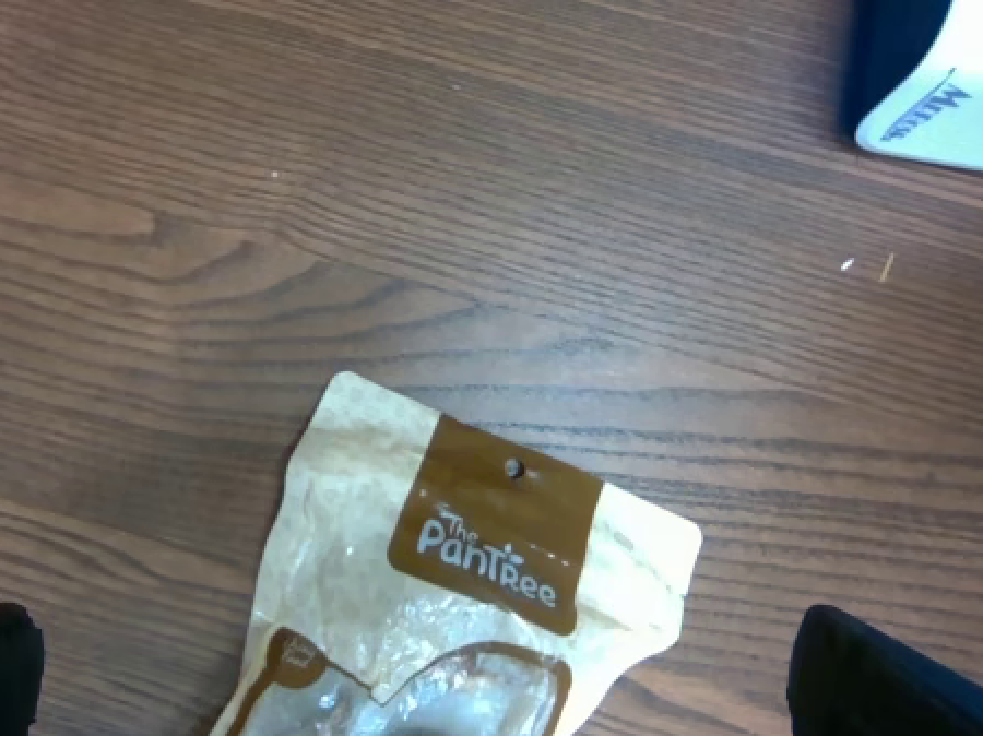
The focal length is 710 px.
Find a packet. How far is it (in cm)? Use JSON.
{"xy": [475, 577], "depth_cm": 26.8}
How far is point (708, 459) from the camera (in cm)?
28.4
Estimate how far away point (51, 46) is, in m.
0.288
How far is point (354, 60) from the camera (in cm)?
29.1
